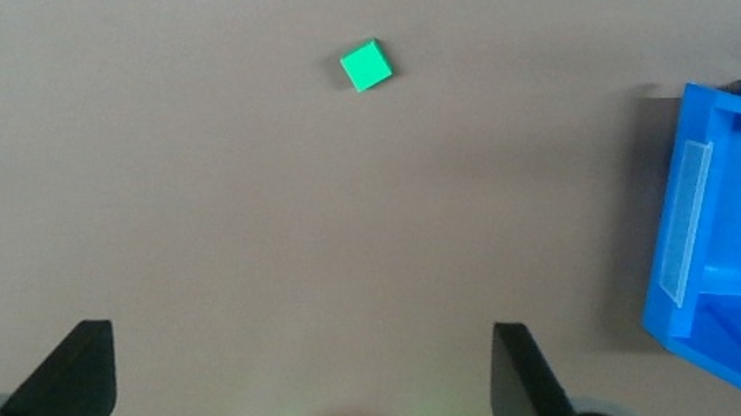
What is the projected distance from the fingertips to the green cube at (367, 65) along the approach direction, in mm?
434 mm in the pointing direction.
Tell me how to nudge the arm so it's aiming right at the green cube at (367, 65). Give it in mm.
Adjust 30 mm to the right and 76 mm up.
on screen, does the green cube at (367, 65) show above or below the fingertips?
In the image, the green cube at (367, 65) is above the fingertips.
